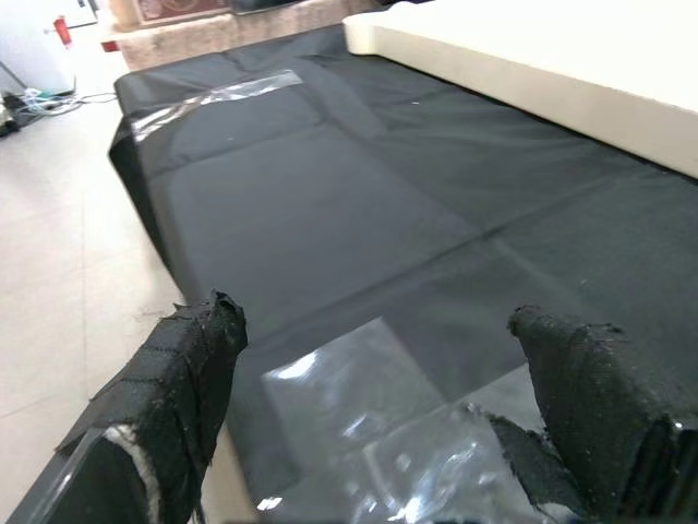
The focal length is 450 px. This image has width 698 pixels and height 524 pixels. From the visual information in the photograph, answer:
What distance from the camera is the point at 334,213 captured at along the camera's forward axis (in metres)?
0.274

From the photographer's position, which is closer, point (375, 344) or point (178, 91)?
point (375, 344)

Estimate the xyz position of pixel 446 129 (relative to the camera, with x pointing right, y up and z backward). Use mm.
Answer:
(72, 103, -339)

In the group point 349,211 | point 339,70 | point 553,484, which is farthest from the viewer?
point 339,70

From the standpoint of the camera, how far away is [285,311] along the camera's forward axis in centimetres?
21.4

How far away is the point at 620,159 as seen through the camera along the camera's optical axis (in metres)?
0.277

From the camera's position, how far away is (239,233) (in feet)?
0.879

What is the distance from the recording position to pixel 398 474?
0.148 m

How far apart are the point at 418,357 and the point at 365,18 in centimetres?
45.2

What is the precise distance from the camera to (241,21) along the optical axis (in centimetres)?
89.1

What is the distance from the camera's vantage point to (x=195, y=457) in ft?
0.244

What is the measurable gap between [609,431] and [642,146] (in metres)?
0.256

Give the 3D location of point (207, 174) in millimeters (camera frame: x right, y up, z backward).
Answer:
(-108, 66, -329)

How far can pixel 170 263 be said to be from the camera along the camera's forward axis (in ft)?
0.855

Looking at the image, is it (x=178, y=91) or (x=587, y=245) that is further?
(x=178, y=91)

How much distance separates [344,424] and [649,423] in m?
0.118

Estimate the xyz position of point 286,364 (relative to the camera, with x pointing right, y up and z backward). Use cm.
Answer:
(-2.9, -4.3, -19.1)

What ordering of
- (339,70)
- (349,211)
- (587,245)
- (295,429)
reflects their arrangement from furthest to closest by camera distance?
1. (339,70)
2. (349,211)
3. (587,245)
4. (295,429)

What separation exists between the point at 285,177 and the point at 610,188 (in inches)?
8.12

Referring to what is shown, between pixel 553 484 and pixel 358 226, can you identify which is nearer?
pixel 553 484

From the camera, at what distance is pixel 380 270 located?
22.9 centimetres

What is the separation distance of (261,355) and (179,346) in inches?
4.90
